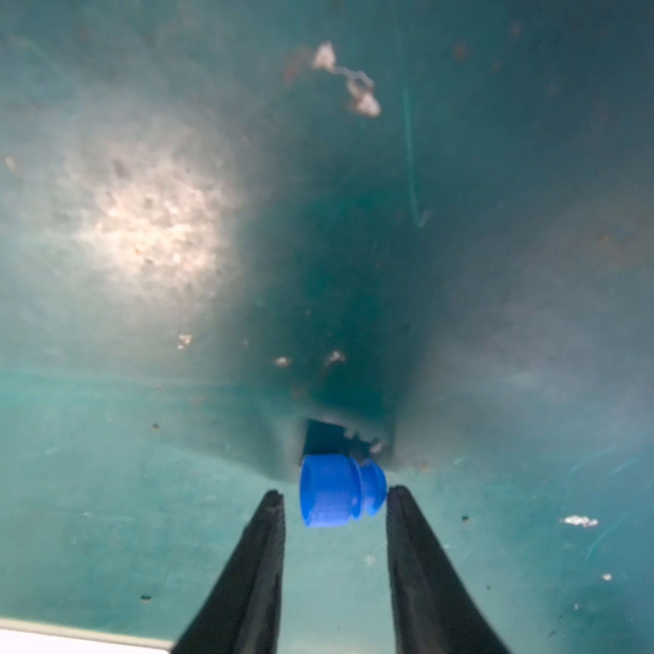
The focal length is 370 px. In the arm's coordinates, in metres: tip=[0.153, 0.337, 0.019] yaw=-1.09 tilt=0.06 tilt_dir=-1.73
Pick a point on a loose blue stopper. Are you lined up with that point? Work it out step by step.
Loose blue stopper: at (340, 489)
Spot straight below the gripper: (329, 515)
Gap right in the picture ~ 0.003 m
Gap up in the picture ~ 0.012 m
Picture right, in the arm's axes = (cos(yaw), sin(yaw)) = (cos(-1.09), sin(-1.09)) = (0.462, -0.887)
Picture up, in the arm's axes = (-sin(yaw), cos(yaw)) = (0.887, 0.462)
Move = gap right * picture right + gap up * picture up = 0.003 * (0.462, -0.887) + 0.012 * (0.887, 0.462) = (0.012, 0.003) m
Target = tip + move = (0.153, 0.337) + (0.012, 0.003) = (0.165, 0.340) m
Length of the move = sqrt(0.012**2 + 0.003**2) = 0.012 m
Lined up (within 0.02 m)? 0.012 < 0.02, so yes
